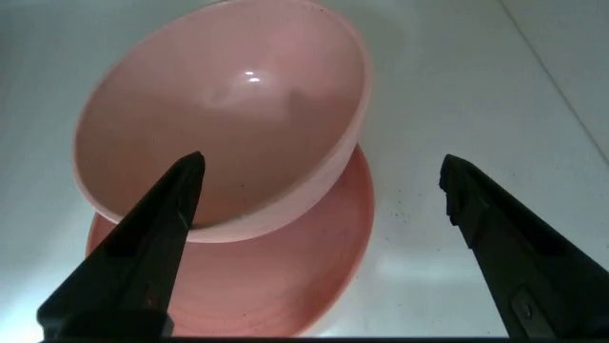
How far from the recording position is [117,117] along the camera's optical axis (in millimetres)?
159

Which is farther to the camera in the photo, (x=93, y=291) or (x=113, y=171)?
(x=113, y=171)

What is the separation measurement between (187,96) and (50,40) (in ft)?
0.827

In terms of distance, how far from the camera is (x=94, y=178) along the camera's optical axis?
134 mm

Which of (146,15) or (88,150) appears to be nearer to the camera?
(88,150)

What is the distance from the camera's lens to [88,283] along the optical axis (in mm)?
66

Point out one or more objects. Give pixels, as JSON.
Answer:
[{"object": "pink bowl", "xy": [238, 105]}, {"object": "red plate", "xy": [314, 257]}]

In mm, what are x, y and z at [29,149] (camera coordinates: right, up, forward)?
(-206, 19, 234)

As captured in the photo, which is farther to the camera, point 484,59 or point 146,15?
point 146,15

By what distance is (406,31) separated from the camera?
218 millimetres

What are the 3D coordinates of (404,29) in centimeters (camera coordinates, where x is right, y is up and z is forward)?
(7.5, 10.3, 21.9)

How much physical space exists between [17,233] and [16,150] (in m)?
0.082

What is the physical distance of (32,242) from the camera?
18.7 centimetres

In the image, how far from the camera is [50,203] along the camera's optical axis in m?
0.201

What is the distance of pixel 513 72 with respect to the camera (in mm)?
195

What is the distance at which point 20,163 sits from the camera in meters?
0.227

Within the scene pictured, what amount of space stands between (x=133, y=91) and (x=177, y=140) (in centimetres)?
3.4

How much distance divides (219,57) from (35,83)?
0.219 m
